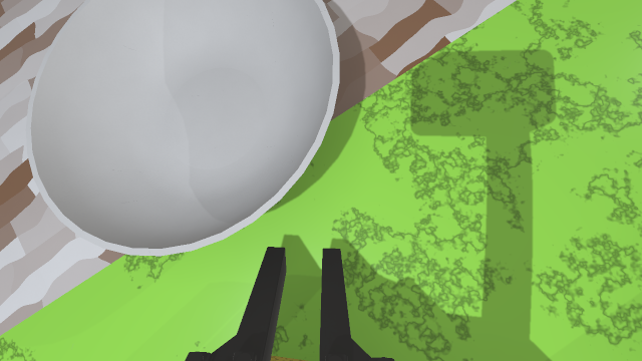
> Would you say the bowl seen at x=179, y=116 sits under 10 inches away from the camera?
yes
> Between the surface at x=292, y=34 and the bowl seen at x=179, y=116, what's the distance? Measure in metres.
0.087 metres
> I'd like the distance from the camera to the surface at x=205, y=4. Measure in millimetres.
176 millimetres
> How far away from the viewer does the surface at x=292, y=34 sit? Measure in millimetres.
162 millimetres
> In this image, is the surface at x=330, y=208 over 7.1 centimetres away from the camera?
yes
